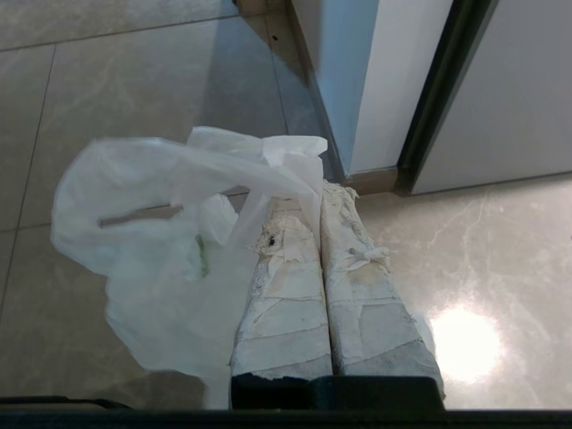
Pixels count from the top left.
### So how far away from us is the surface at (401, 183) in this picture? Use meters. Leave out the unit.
0.796

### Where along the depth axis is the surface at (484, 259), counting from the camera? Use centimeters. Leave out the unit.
73.6

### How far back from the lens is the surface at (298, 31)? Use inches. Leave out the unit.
39.9

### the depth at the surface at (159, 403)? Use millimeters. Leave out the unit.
638

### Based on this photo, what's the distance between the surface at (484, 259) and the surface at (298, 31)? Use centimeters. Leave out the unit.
72.0

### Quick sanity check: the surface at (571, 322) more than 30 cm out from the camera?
yes

